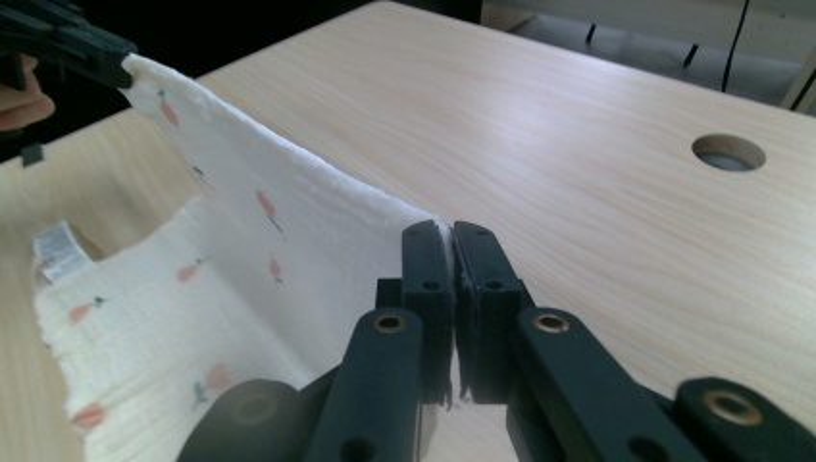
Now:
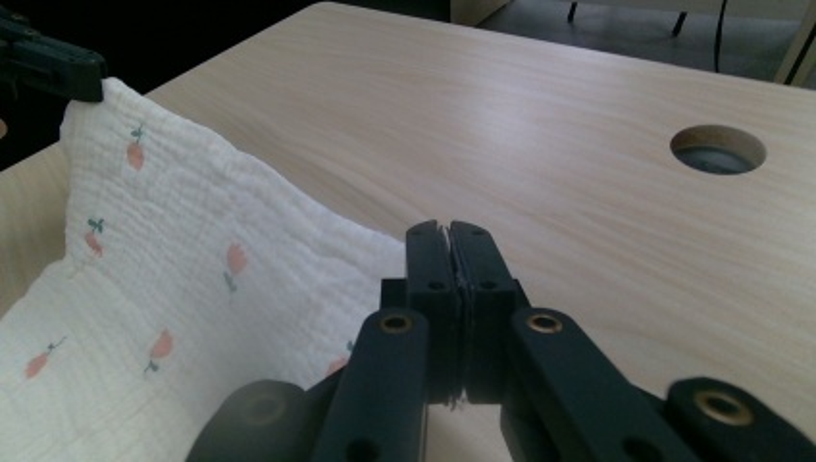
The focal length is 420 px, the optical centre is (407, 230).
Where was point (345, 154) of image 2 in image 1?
[422, 132]
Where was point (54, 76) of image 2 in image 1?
moved
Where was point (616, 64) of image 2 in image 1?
[650, 81]
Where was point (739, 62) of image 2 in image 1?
[744, 96]
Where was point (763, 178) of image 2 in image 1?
[762, 175]
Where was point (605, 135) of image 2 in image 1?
[640, 135]
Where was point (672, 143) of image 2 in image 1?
[693, 145]
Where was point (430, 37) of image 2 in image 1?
[487, 42]
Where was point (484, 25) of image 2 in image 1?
[506, 37]
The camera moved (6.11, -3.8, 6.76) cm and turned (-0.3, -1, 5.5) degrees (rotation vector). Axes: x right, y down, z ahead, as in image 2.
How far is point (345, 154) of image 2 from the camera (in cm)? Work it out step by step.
In image 1: (422, 132)
Lens distortion: small
Without the rotation = (422, 132) rotated by (0.3, 1, -5.5) degrees = (420, 128)
Parallax in x = 420 - 345 = 75 px
Pixels from centre = 420 - 407 = 13 px
Depth = (focal length * move right - pixels from centre * move ahead) / parallax = (420 * 6.11 - 13 * 6.76) / 75 = (2566.2 - 87.88) / 75 = 2478.32 / 75 = 33.0 cm
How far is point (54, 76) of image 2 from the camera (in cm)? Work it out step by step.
In image 1: it moved, so can't triangulate
Depth ~ 22.9 cm
